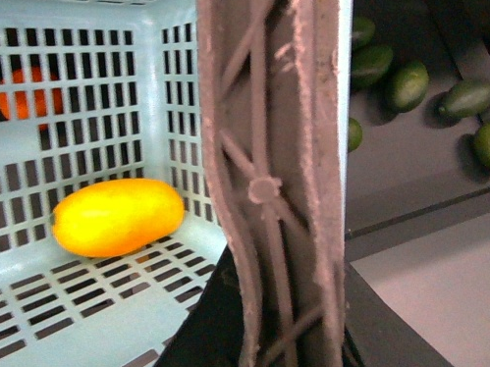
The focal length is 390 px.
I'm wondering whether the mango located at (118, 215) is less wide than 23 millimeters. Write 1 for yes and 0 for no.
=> 0
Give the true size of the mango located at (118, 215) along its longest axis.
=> I make the mango located at (118, 215) about 0.103 meters.
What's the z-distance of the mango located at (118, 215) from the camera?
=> It's roughly 0.295 meters from the lens.
